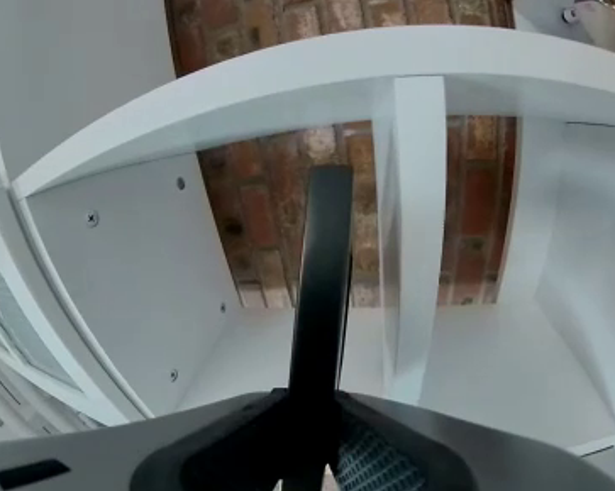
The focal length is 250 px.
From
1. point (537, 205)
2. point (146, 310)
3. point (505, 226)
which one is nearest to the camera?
point (146, 310)

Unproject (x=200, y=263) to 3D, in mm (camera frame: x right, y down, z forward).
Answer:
(-140, 22, 320)

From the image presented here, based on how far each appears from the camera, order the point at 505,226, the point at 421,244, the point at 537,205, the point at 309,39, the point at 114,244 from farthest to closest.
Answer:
the point at 505,226 > the point at 537,205 > the point at 114,244 > the point at 421,244 > the point at 309,39

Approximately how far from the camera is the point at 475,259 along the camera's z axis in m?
0.384

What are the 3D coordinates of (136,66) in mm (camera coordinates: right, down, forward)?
(-192, -205, 228)

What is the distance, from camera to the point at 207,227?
34.0 cm

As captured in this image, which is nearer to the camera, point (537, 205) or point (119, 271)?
point (119, 271)

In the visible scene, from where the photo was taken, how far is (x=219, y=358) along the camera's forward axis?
12.22 inches

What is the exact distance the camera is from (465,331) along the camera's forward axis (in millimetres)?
289

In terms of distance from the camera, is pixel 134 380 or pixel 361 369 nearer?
pixel 134 380

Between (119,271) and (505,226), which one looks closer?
(119,271)

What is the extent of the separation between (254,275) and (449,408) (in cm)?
38.2

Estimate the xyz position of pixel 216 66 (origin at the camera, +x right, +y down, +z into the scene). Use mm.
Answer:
(-30, -59, 74)

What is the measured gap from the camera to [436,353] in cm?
26.7

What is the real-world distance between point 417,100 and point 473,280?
0.430 m

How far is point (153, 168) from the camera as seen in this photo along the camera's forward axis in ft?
0.807

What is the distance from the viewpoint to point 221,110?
87 mm

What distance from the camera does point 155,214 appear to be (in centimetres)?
24.8

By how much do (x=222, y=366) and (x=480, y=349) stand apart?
0.318 metres

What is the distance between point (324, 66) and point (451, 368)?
0.974ft

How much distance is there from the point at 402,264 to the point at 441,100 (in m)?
0.057

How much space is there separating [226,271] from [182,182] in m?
0.149

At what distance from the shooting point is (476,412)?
0.613 feet
